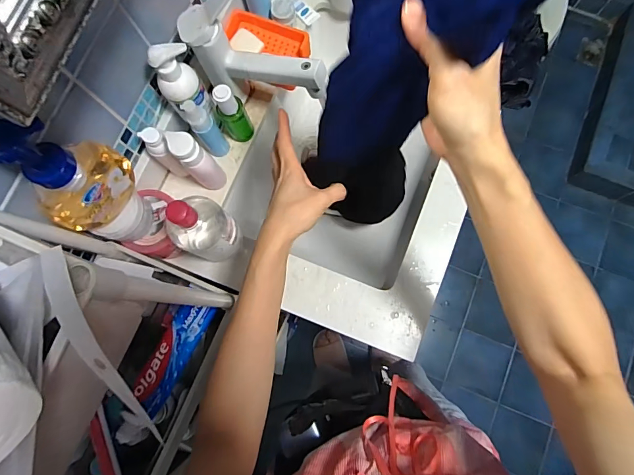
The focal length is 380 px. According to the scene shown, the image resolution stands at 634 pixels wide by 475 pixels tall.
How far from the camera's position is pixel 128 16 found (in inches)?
17.72

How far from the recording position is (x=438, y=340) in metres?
1.361

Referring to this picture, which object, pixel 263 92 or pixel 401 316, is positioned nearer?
pixel 401 316

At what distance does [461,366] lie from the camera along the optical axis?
4.330ft

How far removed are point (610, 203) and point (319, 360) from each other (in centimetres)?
124.2

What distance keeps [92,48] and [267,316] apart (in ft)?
1.137

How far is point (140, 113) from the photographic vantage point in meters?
0.536

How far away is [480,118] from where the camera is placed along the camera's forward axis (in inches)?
10.23

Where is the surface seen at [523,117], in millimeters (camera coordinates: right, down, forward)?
(852, -493, 1522)

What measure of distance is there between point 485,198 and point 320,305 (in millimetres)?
338

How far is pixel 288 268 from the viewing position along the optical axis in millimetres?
590

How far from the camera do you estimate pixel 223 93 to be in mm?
519

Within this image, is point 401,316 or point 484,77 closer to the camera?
point 484,77

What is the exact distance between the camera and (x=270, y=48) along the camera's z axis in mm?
635

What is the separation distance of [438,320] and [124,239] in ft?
3.736

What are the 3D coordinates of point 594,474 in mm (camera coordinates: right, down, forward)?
(186, 158, 245)

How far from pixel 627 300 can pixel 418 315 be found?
1328mm

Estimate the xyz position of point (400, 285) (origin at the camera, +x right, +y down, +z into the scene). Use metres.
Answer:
(0.128, 0.073, 0.570)

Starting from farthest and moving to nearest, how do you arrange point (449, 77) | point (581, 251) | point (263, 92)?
point (581, 251) → point (263, 92) → point (449, 77)

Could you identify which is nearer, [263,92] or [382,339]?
[382,339]

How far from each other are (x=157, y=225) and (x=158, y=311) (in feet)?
0.380

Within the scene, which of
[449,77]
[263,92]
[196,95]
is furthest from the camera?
[263,92]

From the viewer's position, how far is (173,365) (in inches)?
18.39
